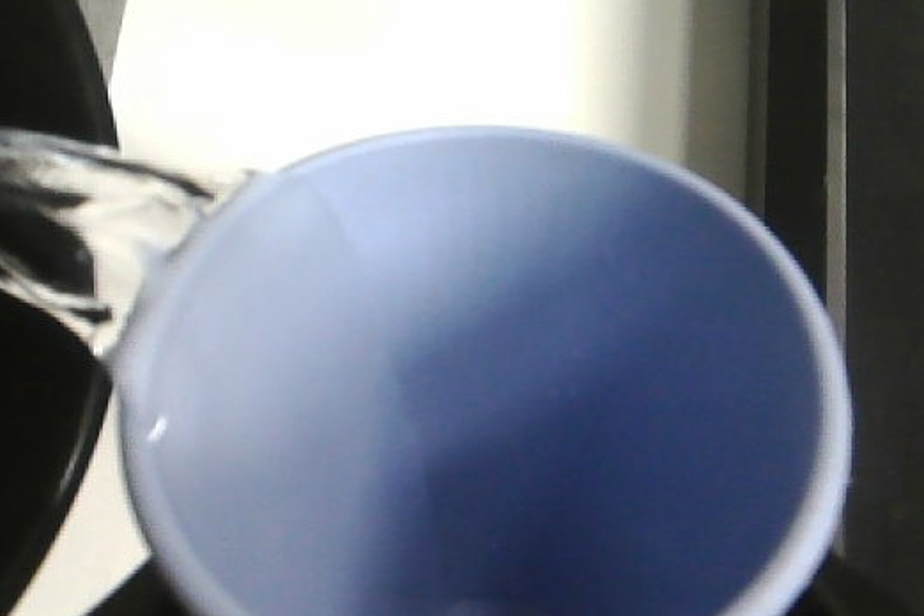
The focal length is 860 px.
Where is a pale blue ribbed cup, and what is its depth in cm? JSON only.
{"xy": [487, 416], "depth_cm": 16.3}
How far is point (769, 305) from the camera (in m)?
0.110
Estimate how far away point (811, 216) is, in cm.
28.7
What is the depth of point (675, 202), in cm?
12.8
